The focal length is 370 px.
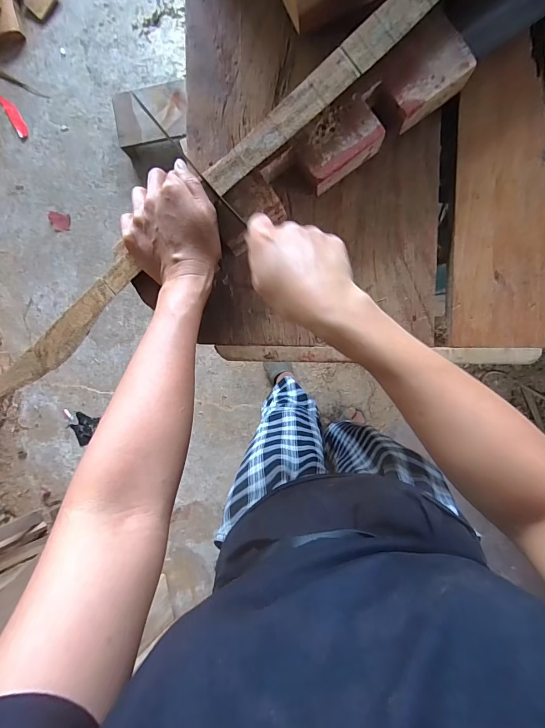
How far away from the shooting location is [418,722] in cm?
13.4

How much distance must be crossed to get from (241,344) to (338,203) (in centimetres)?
19.4

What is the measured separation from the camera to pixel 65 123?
1279 millimetres

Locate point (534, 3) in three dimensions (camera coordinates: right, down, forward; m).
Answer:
(0.256, -0.352, 0.360)

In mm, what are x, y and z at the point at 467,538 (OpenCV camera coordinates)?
(207, 185, 392)

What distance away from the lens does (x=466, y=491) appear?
27.6cm

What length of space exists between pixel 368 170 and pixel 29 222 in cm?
135.8

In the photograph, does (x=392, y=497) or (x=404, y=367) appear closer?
(x=404, y=367)

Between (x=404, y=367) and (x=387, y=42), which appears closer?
(x=404, y=367)

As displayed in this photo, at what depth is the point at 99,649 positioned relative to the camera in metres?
0.172

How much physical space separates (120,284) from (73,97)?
1.323m

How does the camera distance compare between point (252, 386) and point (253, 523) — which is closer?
point (253, 523)

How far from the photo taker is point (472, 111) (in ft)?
1.298

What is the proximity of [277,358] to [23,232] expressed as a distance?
134.6 centimetres

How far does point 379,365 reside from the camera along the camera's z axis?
0.277m

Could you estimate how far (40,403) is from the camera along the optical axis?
1327mm

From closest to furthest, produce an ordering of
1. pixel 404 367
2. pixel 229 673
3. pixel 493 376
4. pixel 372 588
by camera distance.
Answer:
pixel 229 673
pixel 372 588
pixel 404 367
pixel 493 376

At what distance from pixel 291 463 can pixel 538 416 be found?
103.7 cm

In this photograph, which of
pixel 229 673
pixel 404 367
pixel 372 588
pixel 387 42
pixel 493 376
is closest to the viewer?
pixel 229 673

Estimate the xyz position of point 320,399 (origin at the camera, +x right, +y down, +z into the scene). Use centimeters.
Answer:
(16.5, 12.1, 126.6)

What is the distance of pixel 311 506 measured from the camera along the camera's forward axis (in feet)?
1.309

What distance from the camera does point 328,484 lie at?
414 millimetres

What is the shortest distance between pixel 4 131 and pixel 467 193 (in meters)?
1.580
